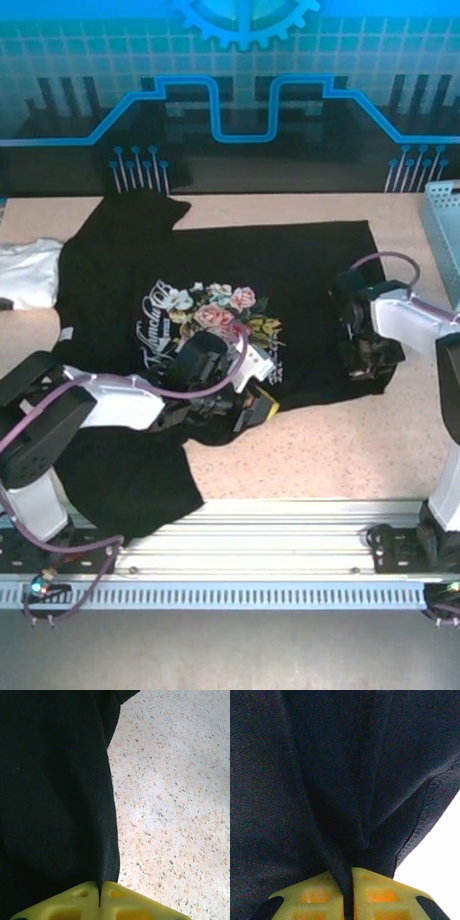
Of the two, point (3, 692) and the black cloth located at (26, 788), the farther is point (3, 692).
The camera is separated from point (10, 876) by 109 mm.
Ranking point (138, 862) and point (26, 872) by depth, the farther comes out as point (138, 862).
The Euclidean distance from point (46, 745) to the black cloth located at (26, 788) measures 37 mm.
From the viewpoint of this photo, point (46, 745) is 146 mm away.
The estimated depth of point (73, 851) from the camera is 121 mm.
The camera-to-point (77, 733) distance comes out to 155 mm.
